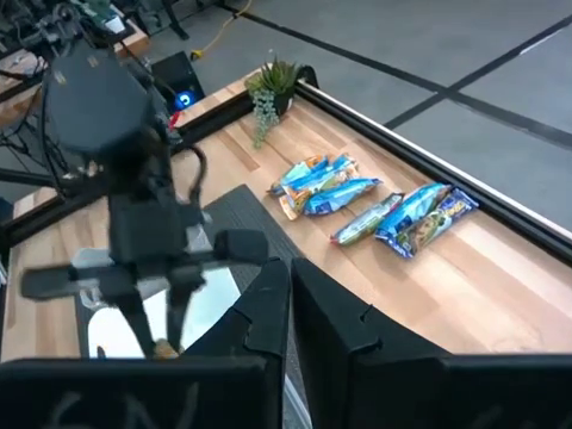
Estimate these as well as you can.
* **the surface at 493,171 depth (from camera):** 169 centimeters
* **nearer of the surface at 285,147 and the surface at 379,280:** The surface at 379,280
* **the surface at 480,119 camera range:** 193 centimeters
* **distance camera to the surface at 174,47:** 393 centimeters
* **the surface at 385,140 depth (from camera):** 68 centimeters
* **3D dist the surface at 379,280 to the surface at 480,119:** 173 centimeters
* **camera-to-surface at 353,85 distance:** 248 centimeters
